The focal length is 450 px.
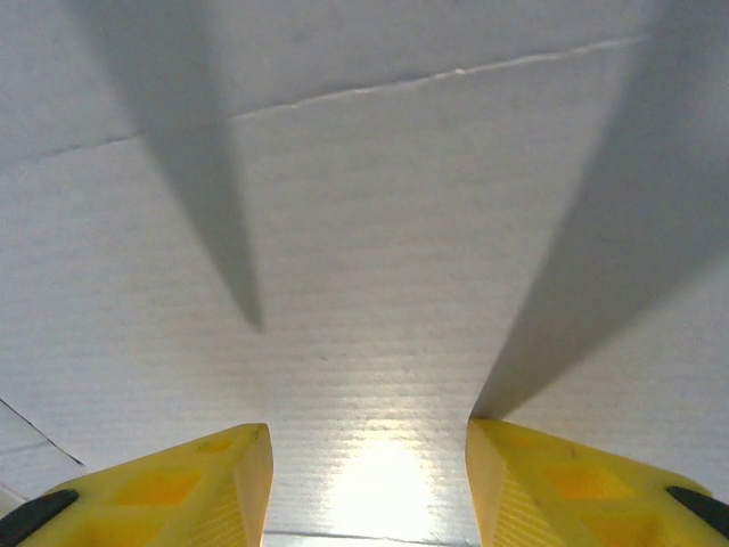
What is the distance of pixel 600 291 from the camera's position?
7.1 cm

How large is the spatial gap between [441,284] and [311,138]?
32mm

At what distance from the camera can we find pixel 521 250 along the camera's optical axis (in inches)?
2.71

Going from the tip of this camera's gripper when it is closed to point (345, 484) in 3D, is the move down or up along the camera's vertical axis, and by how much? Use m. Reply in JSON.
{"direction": "down", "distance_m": 0.024}

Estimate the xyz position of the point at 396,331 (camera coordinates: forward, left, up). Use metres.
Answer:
(0.084, -0.006, -0.011)

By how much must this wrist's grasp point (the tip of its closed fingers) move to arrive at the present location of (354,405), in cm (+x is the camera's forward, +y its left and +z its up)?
(0.8, 0.4, 0.6)

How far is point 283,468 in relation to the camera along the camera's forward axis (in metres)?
0.126

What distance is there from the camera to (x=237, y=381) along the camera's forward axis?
0.339 feet

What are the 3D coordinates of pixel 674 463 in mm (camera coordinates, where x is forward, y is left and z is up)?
(95, -66, -41)

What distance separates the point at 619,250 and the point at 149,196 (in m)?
0.075

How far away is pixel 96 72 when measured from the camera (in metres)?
0.062

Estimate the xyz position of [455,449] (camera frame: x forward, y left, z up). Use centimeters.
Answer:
(10.6, -2.1, -4.2)

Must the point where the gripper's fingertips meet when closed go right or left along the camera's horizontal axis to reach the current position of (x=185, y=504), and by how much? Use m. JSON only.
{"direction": "left", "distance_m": 0.026}

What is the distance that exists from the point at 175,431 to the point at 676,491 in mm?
115

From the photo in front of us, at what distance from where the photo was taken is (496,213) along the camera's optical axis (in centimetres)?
6.6

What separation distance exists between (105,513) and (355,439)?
0.061 m

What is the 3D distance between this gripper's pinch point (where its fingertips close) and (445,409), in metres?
0.018

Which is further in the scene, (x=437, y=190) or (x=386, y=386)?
(x=386, y=386)

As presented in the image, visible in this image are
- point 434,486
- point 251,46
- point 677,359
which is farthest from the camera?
point 434,486

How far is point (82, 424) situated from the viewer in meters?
0.131

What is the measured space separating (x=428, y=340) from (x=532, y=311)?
0.020 meters

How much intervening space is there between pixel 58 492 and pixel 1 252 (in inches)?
2.08

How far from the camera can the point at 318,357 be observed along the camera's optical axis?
0.304ft

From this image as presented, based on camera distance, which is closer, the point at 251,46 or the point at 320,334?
the point at 251,46

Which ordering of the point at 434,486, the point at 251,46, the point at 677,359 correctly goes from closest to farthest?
1. the point at 251,46
2. the point at 677,359
3. the point at 434,486

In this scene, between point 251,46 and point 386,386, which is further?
point 386,386

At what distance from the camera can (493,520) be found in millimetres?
78
